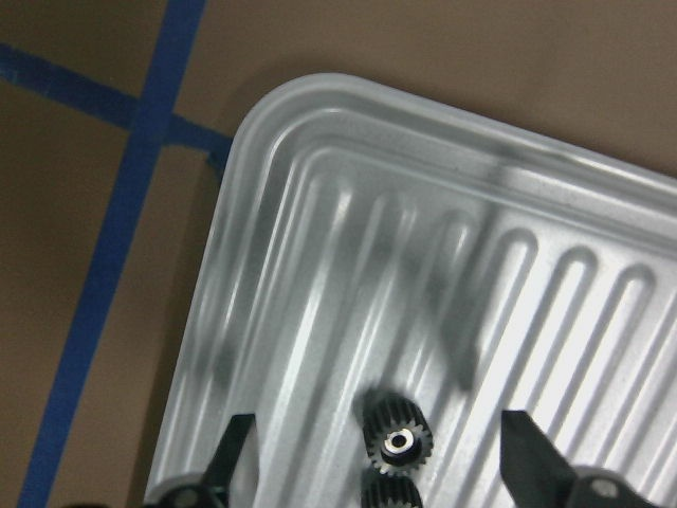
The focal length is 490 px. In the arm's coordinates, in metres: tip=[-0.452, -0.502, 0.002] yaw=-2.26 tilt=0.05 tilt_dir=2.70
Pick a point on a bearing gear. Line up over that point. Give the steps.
Bearing gear: at (397, 436)
Going straight down, the gripper lands at: (376, 431)
Gap right in the image ~ 0.007 m
Gap up in the image ~ -0.002 m
Image right, in the arm's axes = (cos(yaw), sin(yaw)) = (cos(-2.26), sin(-2.26)) = (-0.636, -0.772)
Image up, in the arm's axes = (-sin(yaw), cos(yaw)) = (0.772, -0.636)
Move = gap right * image right + gap up * image up = 0.007 * (-0.636, -0.772) + (-0.002) * (0.772, -0.636) = (-0.006, -0.004) m
New position = tip + move = (-0.452, -0.502) + (-0.006, -0.004) = (-0.458, -0.506) m
Distance to move = sqrt((-0.006)**2 + (-0.004)**2) = 0.007 m
Lined up before the move (within 0.02 m)? 0.007 < 0.02, so yes
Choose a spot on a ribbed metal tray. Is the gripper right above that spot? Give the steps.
Ribbed metal tray: at (264, 116)
Going straight down, the gripper lands at: (376, 431)
Gap right in the image ~ -0.030 m
Gap up in the image ~ 0.100 m
Image right, in the arm's axes = (cos(yaw), sin(yaw)) = (cos(-2.26), sin(-2.26)) = (-0.636, -0.772)
Image up, in the arm's axes = (-sin(yaw), cos(yaw)) = (0.772, -0.636)
Move = gap right * image right + gap up * image up = -0.030 * (-0.636, -0.772) + 0.100 * (0.772, -0.636) = (0.096, -0.040) m
New position = tip + move = (-0.452, -0.502) + (0.096, -0.040) = (-0.356, -0.542) m
Distance to move = sqrt(0.096**2 + (-0.040)**2) = 0.104 m
Lined up (within 0.02 m)? 0.104 >= 0.02, so no
